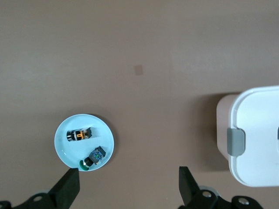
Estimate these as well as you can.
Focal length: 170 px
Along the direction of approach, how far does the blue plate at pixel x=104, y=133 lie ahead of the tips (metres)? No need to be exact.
Roughly 0.37 metres.
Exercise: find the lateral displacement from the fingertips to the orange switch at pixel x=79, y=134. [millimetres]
That's 173 millimetres to the left.
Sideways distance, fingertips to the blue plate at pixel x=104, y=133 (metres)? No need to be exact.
About 0.10 metres to the left.
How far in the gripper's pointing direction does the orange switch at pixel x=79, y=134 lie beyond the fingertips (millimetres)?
Roughly 334 millimetres ahead of the tips.
